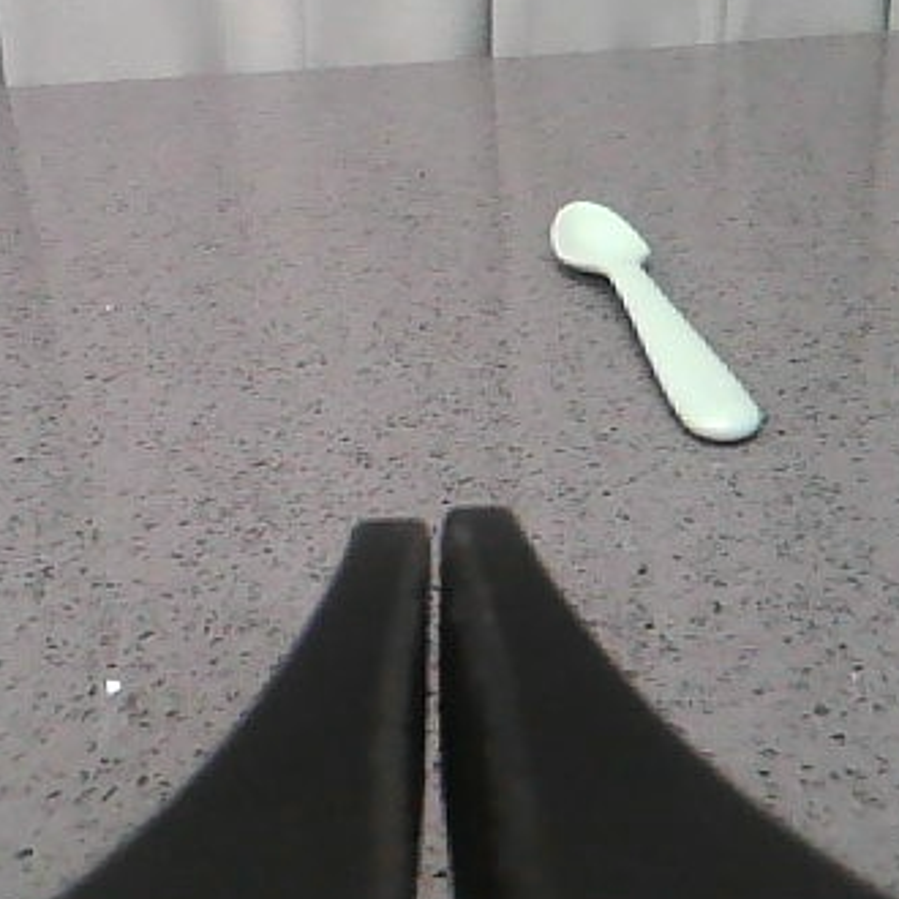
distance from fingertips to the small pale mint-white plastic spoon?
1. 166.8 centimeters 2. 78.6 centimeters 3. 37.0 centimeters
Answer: 3
